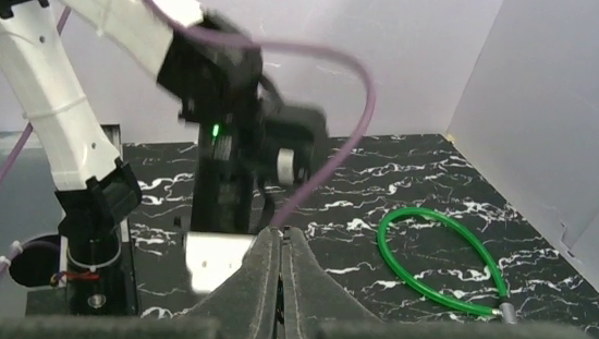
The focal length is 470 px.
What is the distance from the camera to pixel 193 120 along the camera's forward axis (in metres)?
0.396

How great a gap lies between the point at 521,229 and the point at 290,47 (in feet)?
1.757

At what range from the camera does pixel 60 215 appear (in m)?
0.670

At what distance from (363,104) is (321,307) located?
0.946 m

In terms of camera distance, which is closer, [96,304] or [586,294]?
[96,304]

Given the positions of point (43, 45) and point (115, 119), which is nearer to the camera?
point (43, 45)

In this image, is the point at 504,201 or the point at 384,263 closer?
the point at 384,263

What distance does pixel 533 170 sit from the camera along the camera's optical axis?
0.904 metres

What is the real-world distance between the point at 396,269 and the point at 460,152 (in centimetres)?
45.8

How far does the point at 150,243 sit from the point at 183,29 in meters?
0.384

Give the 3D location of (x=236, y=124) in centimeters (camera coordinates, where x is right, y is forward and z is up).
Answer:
(-5.3, 39.5, 3.7)

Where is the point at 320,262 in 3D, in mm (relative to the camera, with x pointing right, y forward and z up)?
(31, 698, -137)

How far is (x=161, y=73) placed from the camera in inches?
15.21

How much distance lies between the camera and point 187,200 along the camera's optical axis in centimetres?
75.1

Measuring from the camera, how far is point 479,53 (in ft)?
3.341

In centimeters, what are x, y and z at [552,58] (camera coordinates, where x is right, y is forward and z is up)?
(45.4, 85.6, 19.9)

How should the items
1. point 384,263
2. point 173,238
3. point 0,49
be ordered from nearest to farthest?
point 0,49, point 173,238, point 384,263

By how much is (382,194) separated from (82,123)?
0.540 meters

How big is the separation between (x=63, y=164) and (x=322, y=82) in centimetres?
56.3

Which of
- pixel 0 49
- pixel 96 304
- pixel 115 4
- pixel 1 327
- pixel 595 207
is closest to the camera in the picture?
pixel 1 327

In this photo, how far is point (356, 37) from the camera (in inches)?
35.73

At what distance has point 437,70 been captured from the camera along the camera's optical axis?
101.4 cm

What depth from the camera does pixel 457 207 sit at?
878 mm
